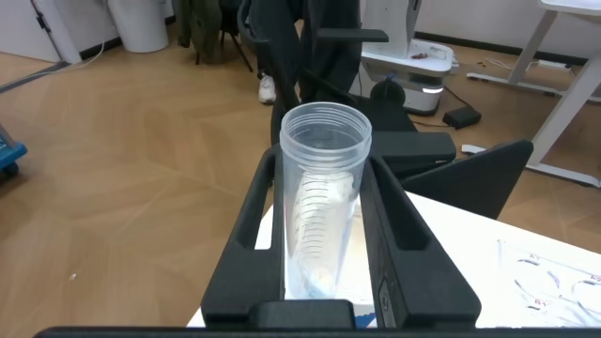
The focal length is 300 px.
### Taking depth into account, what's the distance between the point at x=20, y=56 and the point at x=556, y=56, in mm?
about 4264 millimeters

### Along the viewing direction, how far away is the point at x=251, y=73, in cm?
about 214.7 centimeters

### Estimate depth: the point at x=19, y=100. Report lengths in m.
about 1.820 meters

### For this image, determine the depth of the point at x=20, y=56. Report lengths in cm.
about 228.5 centimeters

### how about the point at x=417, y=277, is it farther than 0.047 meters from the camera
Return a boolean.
true

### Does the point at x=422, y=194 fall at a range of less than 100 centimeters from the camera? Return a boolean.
true

